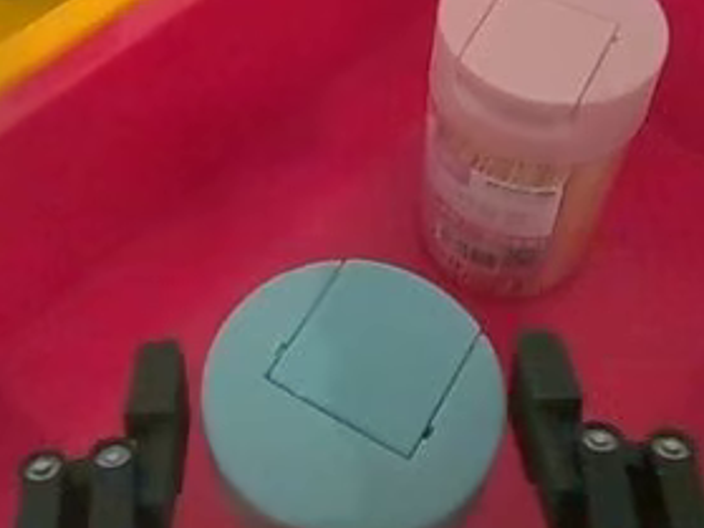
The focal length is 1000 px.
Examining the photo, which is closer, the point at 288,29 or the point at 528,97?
the point at 528,97

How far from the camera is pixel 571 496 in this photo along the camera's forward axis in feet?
0.498

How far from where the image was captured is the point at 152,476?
0.499ft

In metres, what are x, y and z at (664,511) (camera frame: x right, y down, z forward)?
(0.044, 0.034, 0.145)

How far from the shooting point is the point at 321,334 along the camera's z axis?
165 millimetres

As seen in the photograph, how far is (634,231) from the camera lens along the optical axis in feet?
0.899

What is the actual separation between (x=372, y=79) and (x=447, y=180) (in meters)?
0.078

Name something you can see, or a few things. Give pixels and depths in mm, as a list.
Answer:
- blue-lidded jar (346, 405): 159 mm
- pink-lidded jar (538, 114): 201 mm

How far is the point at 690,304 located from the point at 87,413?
0.156 metres

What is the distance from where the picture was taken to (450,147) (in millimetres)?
224

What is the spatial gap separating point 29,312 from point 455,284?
11.0 centimetres

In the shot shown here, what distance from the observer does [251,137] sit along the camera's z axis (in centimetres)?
28.2

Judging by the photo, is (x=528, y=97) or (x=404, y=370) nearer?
(x=404, y=370)

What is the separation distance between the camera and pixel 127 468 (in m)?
0.150

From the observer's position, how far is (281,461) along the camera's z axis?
15.5 cm

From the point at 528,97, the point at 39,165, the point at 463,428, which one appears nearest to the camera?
the point at 463,428

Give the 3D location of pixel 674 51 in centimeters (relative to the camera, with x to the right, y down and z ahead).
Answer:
(8.9, -5.8, 27.1)

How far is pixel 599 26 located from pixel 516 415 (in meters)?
0.089
